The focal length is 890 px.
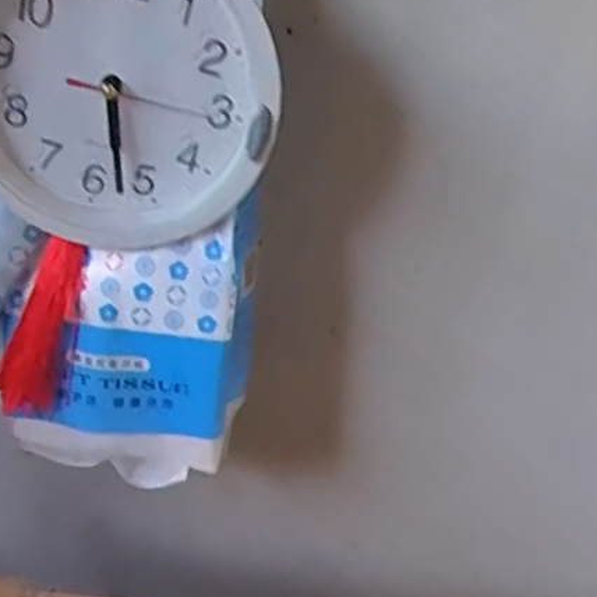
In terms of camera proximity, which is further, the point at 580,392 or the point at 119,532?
the point at 119,532

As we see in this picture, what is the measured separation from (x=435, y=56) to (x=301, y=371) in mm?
213

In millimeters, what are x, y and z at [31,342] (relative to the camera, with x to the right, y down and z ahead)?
(-140, 23, 461)

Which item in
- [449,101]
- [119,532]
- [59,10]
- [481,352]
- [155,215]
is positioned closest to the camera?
[59,10]

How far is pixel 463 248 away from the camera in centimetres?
53.8

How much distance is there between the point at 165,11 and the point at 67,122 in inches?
2.82

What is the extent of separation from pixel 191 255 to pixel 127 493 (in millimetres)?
299

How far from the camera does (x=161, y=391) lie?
0.477 meters

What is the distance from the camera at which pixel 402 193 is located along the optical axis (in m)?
0.525

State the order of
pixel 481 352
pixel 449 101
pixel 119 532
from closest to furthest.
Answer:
pixel 449 101 → pixel 481 352 → pixel 119 532

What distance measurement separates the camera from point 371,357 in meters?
0.565

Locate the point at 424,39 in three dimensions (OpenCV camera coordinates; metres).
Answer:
(0.068, -0.140, 0.489)

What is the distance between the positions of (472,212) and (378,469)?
0.191m

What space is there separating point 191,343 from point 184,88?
13.1cm

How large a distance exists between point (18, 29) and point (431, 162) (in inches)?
9.30

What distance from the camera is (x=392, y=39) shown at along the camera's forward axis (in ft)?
1.597

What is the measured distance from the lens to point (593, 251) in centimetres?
54.1

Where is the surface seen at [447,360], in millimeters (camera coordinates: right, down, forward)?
(93, 39, 561)

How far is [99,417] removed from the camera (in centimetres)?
48.1

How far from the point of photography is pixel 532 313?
0.554m

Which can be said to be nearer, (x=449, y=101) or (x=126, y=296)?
(x=126, y=296)

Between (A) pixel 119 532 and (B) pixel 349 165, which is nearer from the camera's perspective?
(B) pixel 349 165

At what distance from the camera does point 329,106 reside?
1.636 feet
